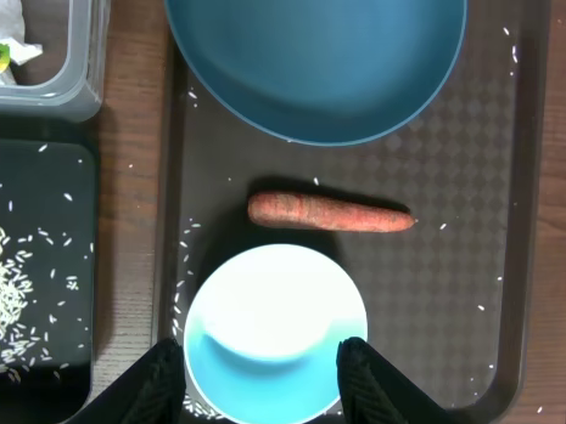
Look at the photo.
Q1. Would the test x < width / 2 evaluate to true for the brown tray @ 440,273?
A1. no

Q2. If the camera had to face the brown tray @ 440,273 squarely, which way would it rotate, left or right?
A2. right

